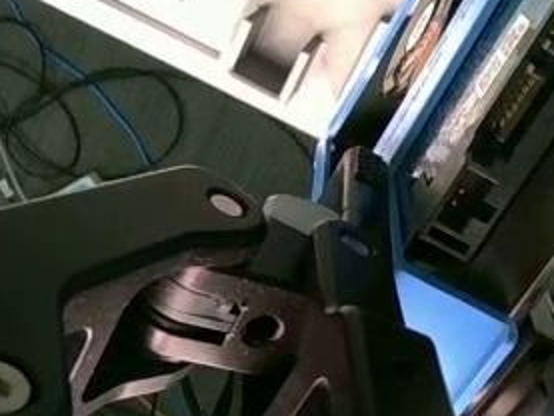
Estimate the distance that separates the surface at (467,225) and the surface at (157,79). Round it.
Around 1.27m
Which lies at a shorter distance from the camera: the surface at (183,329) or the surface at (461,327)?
The surface at (183,329)
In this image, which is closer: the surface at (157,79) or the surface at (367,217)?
The surface at (367,217)
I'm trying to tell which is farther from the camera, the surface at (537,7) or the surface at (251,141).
The surface at (251,141)
